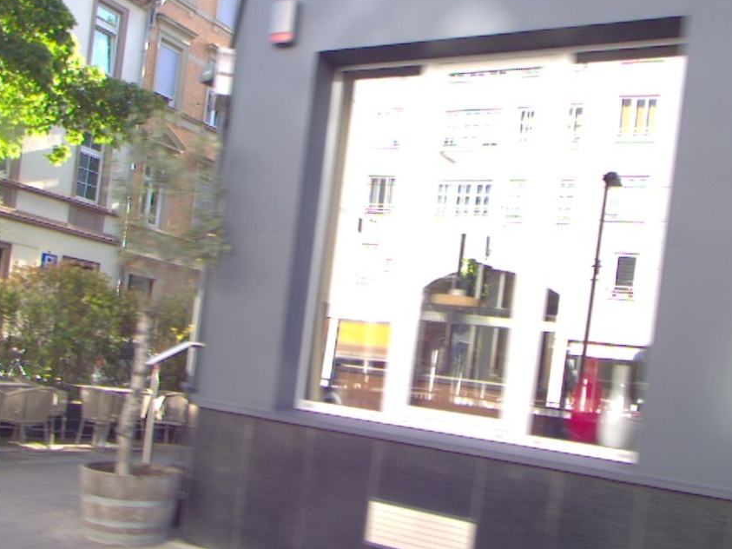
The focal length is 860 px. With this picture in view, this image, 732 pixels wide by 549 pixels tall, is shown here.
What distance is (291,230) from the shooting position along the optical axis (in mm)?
5817

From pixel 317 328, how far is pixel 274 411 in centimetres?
67

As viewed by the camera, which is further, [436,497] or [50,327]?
[50,327]

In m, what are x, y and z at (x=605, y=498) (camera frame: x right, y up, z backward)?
(1.26, -1.13, -4.40)

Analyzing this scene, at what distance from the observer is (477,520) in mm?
4762

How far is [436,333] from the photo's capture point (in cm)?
1179

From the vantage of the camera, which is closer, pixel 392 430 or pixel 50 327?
pixel 392 430

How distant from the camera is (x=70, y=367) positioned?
40.7ft

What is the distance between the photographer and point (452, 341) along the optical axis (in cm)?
1415

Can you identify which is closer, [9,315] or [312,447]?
[312,447]

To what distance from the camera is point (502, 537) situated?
4651 mm

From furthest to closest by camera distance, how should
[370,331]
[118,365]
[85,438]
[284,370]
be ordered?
[118,365], [85,438], [370,331], [284,370]

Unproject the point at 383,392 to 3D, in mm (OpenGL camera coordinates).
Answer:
(115, -758, -5697)

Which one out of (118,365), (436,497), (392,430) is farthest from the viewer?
(118,365)

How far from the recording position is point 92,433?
12.0 m

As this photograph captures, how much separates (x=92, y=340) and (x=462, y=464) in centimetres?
855

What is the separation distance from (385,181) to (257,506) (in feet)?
9.16

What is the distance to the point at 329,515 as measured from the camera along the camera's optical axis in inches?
207

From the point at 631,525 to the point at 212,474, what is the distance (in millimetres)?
2870

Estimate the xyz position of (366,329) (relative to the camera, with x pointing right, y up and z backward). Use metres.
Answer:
(0.00, -0.41, -6.56)

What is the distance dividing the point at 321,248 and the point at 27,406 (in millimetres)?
4760

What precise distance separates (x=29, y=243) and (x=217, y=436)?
20589 millimetres

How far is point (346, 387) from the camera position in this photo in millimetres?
5837
